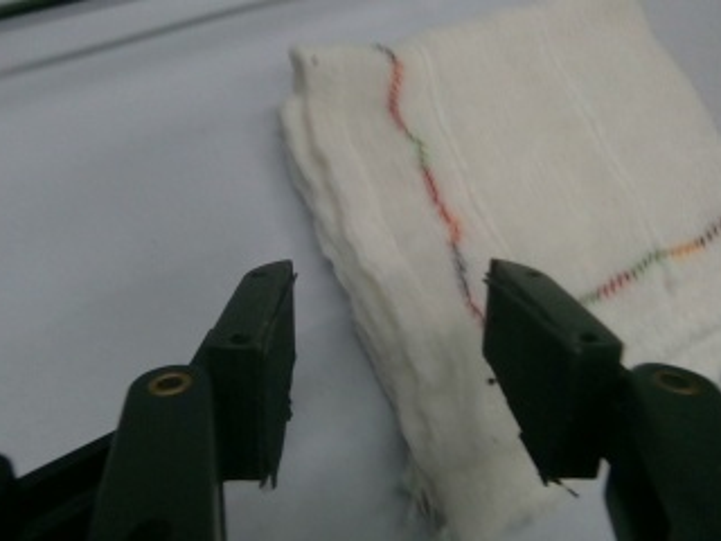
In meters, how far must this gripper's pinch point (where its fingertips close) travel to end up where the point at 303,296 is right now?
0.033

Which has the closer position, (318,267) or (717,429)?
(717,429)

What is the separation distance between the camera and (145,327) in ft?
0.418

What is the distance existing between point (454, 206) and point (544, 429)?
0.075 m

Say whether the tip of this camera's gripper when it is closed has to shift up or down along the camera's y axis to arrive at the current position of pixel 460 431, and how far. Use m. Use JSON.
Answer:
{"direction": "down", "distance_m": 0.032}

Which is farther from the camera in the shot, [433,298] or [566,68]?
[566,68]

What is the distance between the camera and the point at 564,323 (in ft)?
0.246

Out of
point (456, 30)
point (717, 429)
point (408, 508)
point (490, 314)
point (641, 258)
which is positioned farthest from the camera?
point (456, 30)

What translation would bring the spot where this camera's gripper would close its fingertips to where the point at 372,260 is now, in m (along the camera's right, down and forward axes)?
(-0.002, -0.010, 0.013)

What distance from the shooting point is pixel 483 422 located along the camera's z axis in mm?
123

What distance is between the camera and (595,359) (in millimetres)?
69

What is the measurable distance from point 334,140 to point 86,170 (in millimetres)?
75

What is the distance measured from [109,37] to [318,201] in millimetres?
100

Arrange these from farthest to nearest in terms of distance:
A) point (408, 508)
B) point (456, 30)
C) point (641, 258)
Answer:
point (456, 30) → point (641, 258) → point (408, 508)

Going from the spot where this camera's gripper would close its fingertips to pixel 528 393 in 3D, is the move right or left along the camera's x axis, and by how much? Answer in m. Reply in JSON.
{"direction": "right", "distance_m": 0.023}

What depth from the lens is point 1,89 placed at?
0.493 ft

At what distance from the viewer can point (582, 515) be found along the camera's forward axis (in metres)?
0.126

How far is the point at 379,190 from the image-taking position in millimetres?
137

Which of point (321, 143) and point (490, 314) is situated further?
point (321, 143)

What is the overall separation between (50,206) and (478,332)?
0.410 ft

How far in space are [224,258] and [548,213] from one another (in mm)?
94

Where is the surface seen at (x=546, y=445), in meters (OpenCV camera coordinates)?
(0.029, 0.027, 0.078)

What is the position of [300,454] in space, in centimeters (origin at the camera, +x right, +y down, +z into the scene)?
(-1.5, 4.6, 12.1)

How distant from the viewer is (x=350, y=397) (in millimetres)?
129

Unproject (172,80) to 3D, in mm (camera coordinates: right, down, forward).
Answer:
(-64, -64, 162)

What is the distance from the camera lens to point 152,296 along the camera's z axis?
131 mm

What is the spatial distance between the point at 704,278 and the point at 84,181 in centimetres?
18.2
